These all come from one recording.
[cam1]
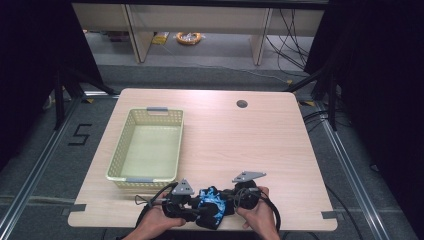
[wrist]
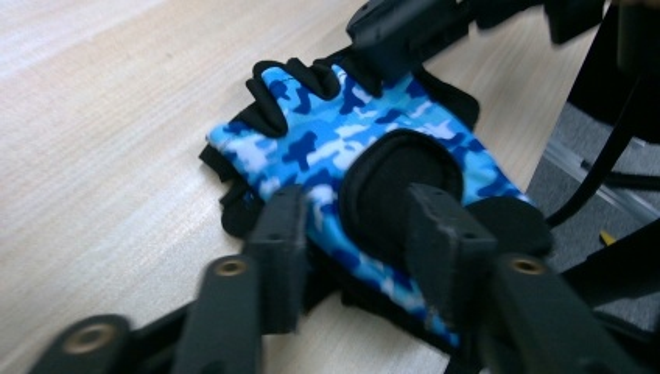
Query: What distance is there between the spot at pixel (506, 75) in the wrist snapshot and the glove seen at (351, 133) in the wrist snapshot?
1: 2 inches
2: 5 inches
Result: 2: 5 inches
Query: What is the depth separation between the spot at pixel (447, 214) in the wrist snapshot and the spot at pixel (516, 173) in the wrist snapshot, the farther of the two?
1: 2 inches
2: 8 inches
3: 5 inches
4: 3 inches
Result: 4: 3 inches
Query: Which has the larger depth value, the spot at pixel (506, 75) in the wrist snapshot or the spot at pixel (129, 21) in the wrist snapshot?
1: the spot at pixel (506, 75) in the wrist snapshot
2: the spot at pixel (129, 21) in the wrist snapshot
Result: 1: the spot at pixel (506, 75) in the wrist snapshot
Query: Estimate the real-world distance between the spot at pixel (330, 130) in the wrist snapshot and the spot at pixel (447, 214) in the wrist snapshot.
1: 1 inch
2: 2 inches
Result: 2: 2 inches
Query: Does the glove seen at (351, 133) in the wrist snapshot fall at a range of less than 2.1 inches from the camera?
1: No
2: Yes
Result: 1: No
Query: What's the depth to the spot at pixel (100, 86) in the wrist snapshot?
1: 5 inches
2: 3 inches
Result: 1: 5 inches
